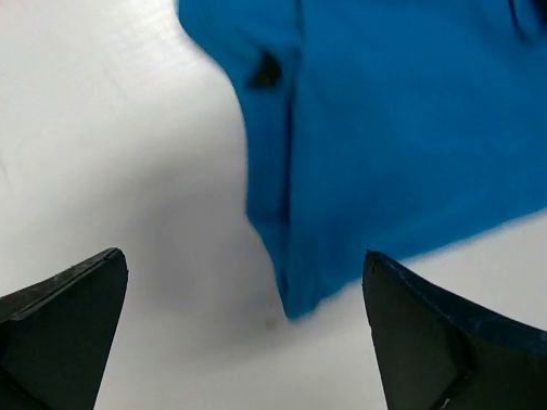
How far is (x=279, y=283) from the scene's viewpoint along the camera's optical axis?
0.243 metres

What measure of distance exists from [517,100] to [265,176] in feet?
0.432

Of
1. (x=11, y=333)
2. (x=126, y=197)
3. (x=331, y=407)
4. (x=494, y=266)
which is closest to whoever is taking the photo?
(x=11, y=333)

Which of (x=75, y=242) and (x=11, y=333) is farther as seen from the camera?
(x=75, y=242)

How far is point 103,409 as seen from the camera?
0.858 feet

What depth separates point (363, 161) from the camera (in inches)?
8.69

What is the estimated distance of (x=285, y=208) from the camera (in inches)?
9.00

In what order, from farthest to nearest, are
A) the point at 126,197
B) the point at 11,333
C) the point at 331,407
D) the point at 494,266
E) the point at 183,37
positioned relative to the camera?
1. the point at 331,407
2. the point at 494,266
3. the point at 126,197
4. the point at 183,37
5. the point at 11,333

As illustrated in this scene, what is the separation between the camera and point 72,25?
0.195 m

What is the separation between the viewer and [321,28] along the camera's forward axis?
20.0 cm

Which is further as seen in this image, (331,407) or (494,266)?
(331,407)

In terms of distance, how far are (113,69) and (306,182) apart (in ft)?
0.361

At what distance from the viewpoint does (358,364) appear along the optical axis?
267 millimetres

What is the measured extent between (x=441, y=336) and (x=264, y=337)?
0.598ft

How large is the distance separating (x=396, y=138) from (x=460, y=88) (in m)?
0.039

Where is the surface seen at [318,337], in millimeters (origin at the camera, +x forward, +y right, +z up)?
(258, 27, -81)

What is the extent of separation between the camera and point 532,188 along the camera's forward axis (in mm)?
230

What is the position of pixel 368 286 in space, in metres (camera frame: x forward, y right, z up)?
(0.142, 0.031, -0.027)

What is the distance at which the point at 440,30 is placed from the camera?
20.5cm

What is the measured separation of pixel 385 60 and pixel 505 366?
17.3cm

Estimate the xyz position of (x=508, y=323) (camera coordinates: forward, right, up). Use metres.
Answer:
(0.085, 0.047, -0.024)

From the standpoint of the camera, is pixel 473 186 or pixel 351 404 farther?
pixel 351 404

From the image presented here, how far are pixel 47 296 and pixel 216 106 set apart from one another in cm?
13.8
